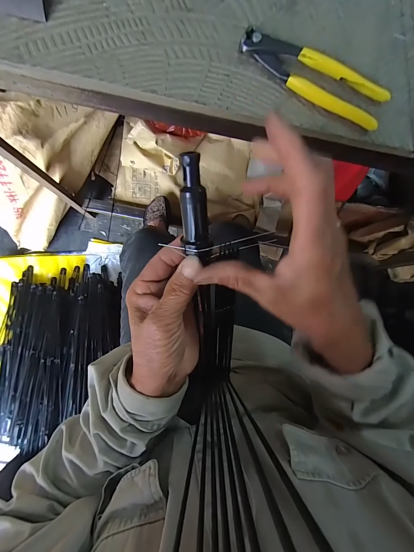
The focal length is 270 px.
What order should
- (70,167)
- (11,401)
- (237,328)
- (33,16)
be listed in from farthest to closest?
1. (11,401)
2. (70,167)
3. (237,328)
4. (33,16)

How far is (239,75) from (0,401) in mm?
1229

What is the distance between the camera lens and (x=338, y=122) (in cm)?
29.0

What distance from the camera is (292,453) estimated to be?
0.21 m

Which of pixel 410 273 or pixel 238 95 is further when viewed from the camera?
pixel 410 273

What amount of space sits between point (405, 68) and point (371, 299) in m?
0.97

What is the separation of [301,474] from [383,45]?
437 millimetres

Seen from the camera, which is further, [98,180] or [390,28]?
[98,180]

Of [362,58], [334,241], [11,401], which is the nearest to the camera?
[334,241]

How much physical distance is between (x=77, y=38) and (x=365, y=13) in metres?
0.32

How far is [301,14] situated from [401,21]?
121mm

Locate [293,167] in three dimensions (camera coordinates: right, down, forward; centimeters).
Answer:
(4.5, -5.6, 13.8)

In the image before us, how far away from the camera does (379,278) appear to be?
104.4cm

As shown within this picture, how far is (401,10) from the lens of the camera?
310 millimetres

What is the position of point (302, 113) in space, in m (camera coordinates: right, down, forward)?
(0.101, -0.173, 0.285)

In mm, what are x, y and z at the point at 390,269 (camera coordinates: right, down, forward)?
(691, -26, 1008)

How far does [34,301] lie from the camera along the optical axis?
952 mm

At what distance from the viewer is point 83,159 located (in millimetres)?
795

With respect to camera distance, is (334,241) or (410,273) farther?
(410,273)

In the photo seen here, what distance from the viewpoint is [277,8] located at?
294 millimetres

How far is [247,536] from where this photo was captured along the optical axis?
148 mm

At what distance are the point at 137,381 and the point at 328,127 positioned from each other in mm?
315

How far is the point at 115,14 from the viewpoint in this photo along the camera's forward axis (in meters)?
0.28
